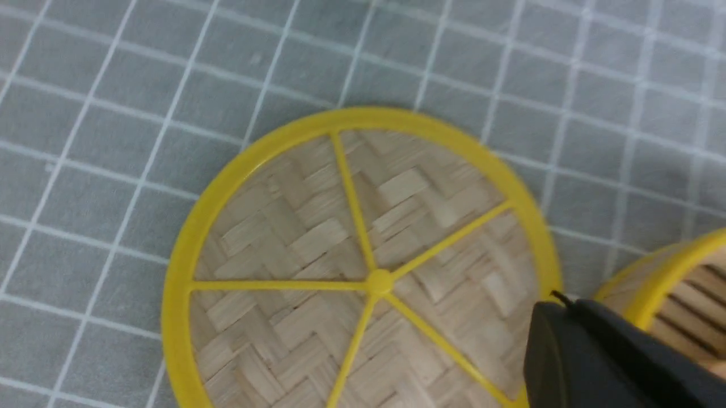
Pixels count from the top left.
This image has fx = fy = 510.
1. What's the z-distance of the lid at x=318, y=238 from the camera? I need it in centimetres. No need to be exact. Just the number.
29
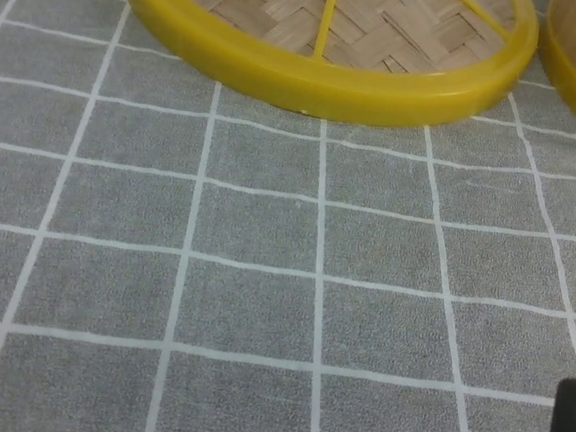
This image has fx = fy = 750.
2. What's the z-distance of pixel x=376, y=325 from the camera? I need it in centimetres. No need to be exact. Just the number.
26
